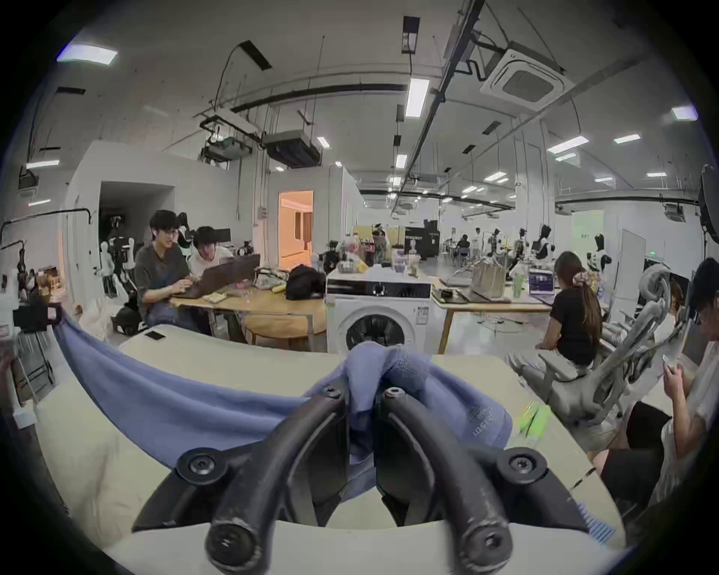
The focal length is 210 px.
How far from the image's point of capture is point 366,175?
7.555m

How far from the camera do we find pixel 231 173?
476.8cm

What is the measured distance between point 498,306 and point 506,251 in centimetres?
509.5

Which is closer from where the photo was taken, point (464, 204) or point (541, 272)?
point (541, 272)

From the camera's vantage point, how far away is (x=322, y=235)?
5.861m

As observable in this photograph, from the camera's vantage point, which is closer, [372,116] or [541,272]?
[541,272]

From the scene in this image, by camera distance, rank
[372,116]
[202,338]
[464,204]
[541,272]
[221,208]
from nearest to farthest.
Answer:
1. [202,338]
2. [541,272]
3. [221,208]
4. [372,116]
5. [464,204]

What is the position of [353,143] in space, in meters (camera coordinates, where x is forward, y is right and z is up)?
(7.018, -0.239, 5.581)

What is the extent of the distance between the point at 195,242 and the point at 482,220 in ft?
27.551

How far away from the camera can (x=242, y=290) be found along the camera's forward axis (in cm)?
119.3

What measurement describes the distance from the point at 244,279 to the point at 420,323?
117.3 centimetres

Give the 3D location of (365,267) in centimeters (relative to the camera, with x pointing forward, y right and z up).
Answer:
(128.3, 3.7, 12.4)

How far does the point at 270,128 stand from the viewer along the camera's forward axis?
4537 millimetres

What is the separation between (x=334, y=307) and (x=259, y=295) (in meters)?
0.442

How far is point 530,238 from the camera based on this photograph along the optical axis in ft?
14.668

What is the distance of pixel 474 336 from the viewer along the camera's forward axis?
2303 mm

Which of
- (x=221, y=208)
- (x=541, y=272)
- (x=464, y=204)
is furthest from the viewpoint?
(x=464, y=204)

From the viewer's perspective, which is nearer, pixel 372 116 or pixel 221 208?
pixel 221 208

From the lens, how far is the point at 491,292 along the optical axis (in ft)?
3.528

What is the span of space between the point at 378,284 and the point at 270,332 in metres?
0.814

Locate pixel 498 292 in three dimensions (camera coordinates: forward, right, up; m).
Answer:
(1.068, 0.810, -0.031)

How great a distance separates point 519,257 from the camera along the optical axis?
396.7 cm

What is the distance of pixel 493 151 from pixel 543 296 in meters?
7.078
